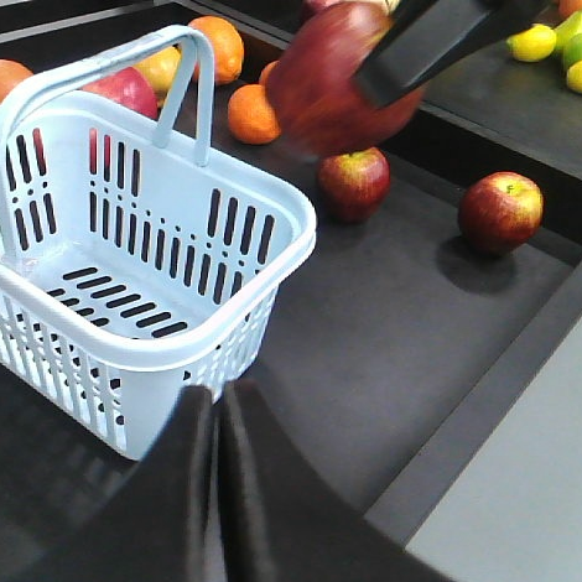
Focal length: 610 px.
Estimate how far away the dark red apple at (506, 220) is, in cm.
59.4
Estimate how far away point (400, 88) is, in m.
0.302
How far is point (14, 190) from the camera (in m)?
0.507
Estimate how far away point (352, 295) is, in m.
0.594
